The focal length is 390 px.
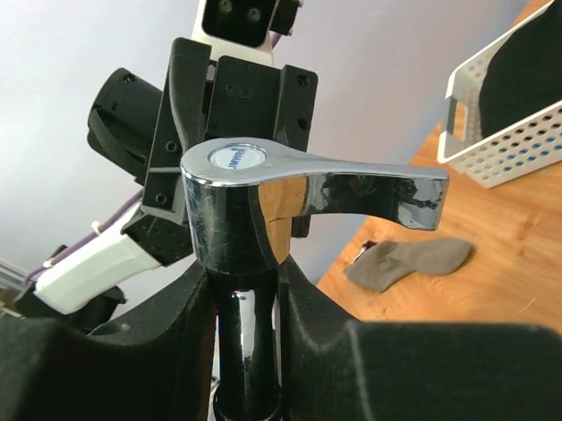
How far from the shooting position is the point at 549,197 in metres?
0.45

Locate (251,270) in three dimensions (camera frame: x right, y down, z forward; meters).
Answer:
(-0.008, 0.016, 0.102)

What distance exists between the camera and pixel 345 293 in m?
0.69

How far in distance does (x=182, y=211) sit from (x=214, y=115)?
0.07 m

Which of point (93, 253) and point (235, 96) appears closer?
point (235, 96)

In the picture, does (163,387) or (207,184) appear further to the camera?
(207,184)

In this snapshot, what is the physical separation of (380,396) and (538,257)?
0.48 meters

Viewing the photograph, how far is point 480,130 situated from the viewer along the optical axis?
589 millimetres

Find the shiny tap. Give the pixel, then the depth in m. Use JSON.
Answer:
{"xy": [245, 212], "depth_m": 0.093}

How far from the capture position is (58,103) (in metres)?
0.66

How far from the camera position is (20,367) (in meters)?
0.03

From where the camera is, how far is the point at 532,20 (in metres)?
0.51

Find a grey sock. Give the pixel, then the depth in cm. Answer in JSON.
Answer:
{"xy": [412, 259], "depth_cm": 56.9}

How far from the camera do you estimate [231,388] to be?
4.35 inches

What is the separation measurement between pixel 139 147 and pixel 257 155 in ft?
0.73

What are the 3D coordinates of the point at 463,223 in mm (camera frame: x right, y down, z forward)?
(254, 19, 546)

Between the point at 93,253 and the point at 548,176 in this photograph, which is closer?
the point at 93,253

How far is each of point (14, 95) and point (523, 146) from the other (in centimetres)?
78.1

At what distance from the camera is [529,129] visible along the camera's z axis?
440 mm
